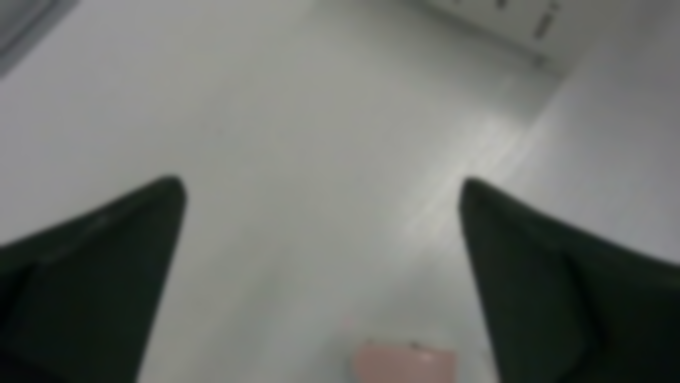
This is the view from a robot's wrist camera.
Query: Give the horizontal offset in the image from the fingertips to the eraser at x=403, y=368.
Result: 4.5 cm to the right
